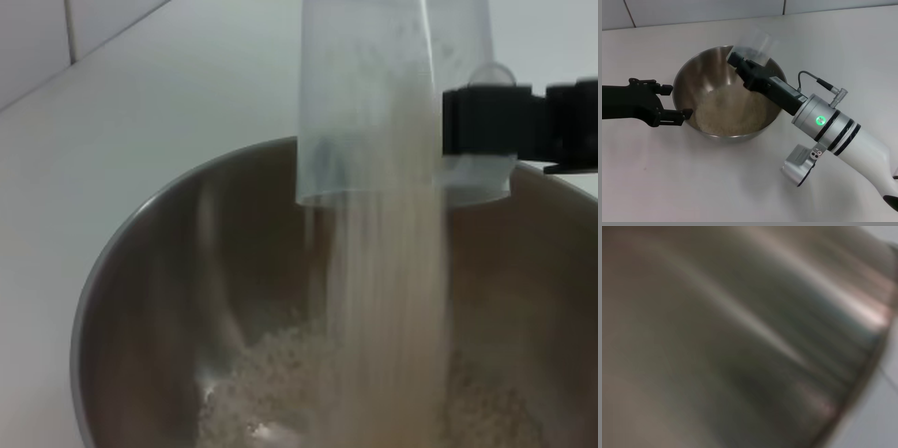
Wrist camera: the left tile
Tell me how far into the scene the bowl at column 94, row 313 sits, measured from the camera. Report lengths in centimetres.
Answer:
28.5 cm or so.
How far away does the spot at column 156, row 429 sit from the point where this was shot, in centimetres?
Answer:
I'd say 32.3 cm.
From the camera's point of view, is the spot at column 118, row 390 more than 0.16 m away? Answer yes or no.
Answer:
Yes.
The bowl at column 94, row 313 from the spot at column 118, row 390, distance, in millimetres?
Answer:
Approximately 34 mm.
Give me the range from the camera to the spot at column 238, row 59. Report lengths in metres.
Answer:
0.562 m from the camera.
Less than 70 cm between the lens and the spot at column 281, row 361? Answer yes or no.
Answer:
Yes.
